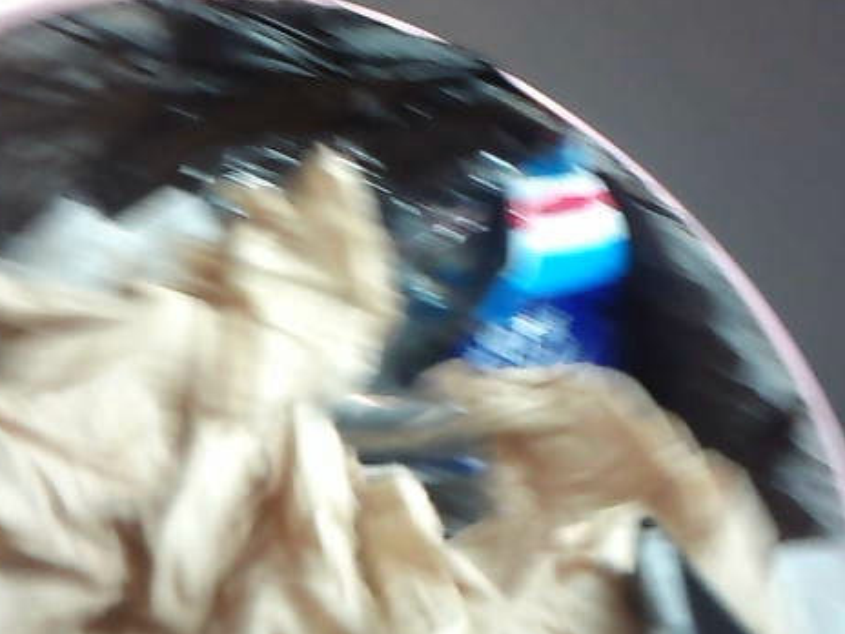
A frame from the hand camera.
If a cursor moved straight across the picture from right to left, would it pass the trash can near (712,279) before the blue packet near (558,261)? yes
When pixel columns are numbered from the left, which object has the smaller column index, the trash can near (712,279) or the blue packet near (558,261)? the blue packet
